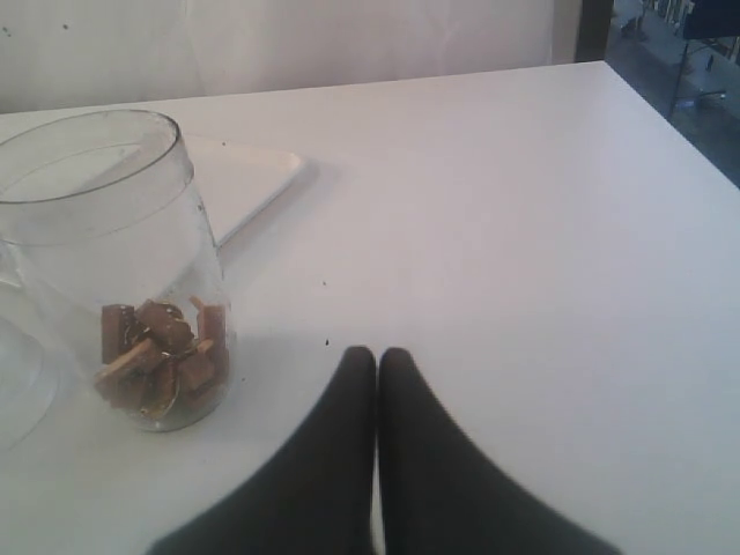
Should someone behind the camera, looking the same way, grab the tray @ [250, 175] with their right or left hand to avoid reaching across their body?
left
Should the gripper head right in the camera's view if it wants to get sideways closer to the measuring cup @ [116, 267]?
no
